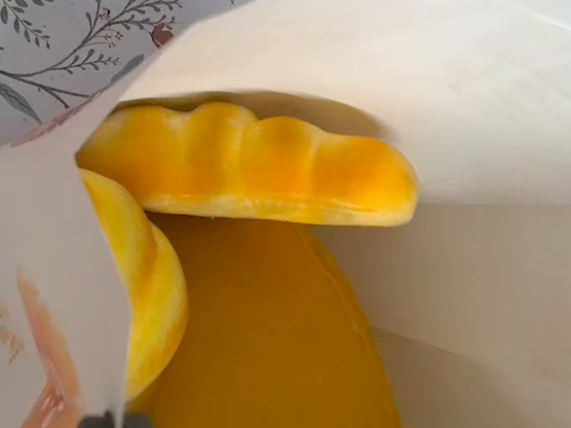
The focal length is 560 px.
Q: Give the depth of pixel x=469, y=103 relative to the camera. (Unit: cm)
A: 17.8 centimetres
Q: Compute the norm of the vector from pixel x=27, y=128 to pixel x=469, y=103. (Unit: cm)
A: 24.5 centimetres
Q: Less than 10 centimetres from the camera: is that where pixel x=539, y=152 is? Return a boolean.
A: False
